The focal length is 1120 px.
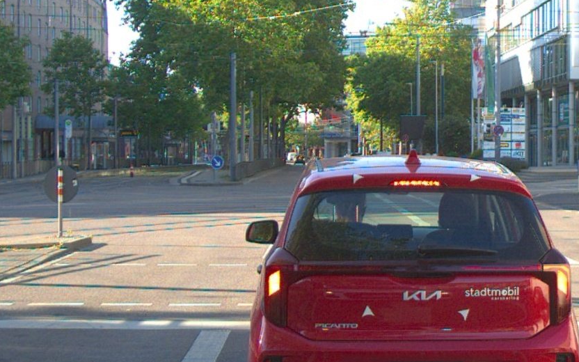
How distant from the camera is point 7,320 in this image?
418 inches

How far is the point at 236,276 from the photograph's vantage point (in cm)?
1415

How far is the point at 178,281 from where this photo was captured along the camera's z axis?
1349 centimetres

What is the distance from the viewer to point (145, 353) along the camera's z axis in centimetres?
881

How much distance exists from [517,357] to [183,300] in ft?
23.5

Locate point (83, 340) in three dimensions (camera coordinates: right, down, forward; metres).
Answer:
(-1.64, 1.22, 9.41)

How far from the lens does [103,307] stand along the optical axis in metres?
11.3

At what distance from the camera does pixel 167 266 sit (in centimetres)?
1521

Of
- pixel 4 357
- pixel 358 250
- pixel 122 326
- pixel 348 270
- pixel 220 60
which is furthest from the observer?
pixel 220 60

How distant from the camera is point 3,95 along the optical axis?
65804 mm

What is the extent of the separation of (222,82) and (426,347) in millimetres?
59848

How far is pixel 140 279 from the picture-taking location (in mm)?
13810

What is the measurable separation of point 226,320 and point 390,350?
18.2 feet

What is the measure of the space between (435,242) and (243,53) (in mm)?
59409

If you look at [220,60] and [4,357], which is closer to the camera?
[4,357]

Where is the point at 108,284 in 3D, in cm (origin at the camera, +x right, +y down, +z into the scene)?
(-207, 113, 1341)

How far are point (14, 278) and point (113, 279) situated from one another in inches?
51.0

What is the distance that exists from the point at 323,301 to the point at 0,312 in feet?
21.9

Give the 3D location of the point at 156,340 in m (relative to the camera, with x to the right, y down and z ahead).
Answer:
(-1.07, 1.25, 9.50)

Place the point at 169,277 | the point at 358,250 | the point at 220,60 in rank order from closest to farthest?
the point at 358,250 < the point at 169,277 < the point at 220,60

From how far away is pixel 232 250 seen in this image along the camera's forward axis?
1775cm

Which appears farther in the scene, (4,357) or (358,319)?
(4,357)
